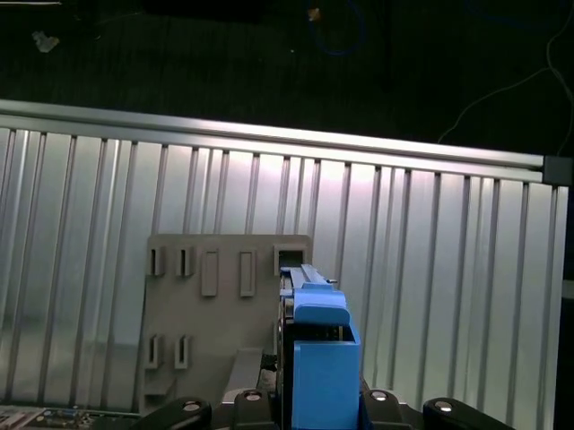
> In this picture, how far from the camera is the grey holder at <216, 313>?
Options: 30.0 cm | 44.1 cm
44.1 cm
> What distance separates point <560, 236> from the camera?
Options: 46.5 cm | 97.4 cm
46.5 cm
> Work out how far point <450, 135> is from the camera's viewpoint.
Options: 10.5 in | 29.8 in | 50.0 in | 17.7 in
50.0 in
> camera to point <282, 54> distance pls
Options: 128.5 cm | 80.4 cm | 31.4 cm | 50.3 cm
128.5 cm
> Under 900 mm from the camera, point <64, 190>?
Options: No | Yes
Yes
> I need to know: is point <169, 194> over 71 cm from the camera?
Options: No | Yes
No
